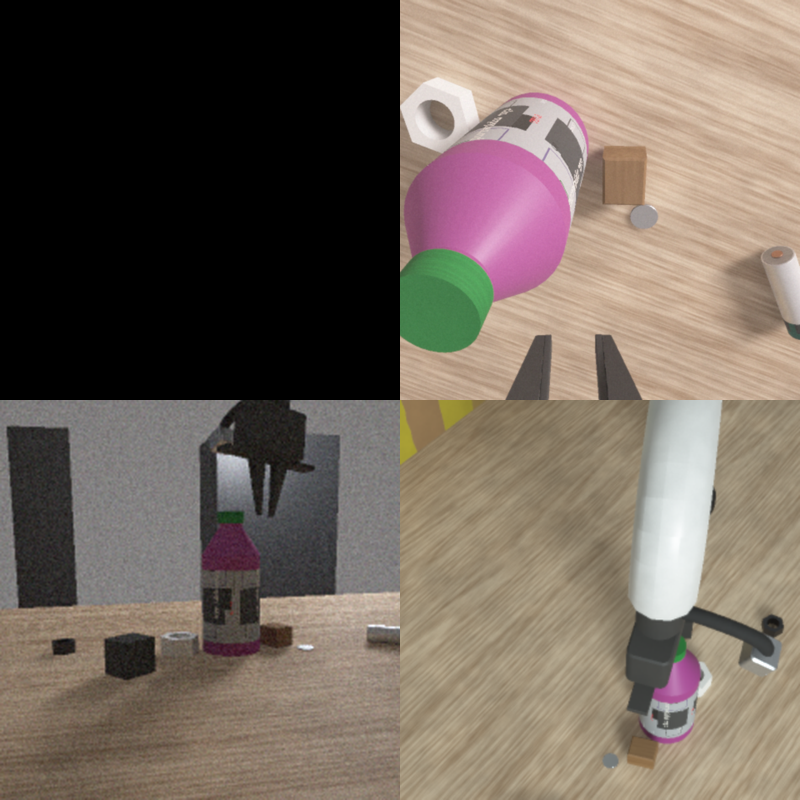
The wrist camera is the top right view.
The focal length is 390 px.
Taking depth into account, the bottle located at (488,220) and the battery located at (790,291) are 22.3 cm apart.
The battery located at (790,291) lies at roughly 27.0 cm from the camera.
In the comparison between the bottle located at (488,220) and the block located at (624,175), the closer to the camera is the bottle.
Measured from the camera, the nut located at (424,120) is 24.2 cm away.
